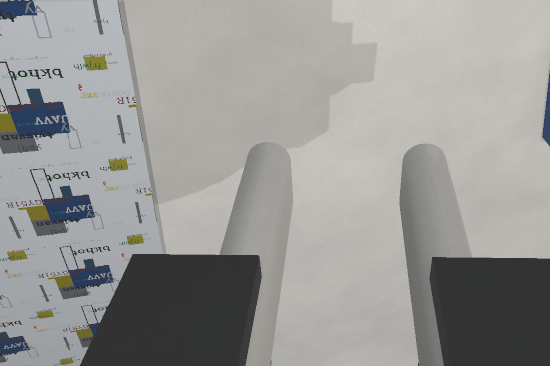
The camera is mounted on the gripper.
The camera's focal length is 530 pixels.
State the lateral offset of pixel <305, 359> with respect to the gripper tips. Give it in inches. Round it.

1 inch left, more or less.

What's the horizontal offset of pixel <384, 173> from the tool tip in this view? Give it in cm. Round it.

That's 2 centimetres right.

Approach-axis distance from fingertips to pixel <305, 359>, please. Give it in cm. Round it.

Approximately 14 centimetres.

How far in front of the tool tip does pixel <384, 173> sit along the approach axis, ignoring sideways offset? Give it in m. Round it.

I'd say 0.12 metres.

